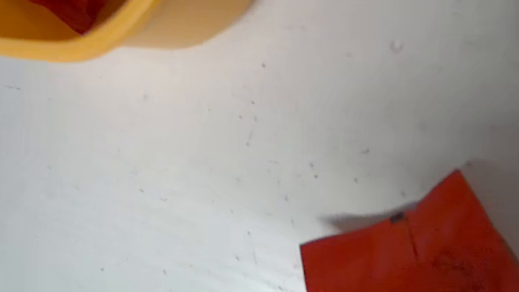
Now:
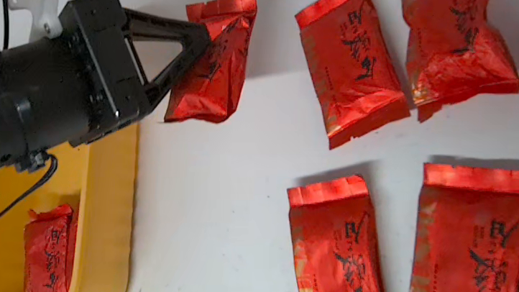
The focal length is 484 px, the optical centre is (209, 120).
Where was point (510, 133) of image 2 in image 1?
out of view
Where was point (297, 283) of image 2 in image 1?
out of view
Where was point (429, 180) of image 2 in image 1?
out of view
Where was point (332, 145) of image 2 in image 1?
out of view
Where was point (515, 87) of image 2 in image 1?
out of view
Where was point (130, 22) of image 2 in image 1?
out of view
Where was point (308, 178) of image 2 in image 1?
out of view
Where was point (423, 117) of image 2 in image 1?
out of view
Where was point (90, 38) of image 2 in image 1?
out of view
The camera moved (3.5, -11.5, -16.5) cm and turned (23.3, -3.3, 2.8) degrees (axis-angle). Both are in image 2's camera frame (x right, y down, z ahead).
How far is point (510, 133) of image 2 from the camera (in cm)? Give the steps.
Match in image 1: out of view, so can't triangulate
Depth: about 26.5 cm
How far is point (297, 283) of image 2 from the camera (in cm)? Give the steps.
Match in image 1: out of view, so can't triangulate
Depth: about 30.2 cm
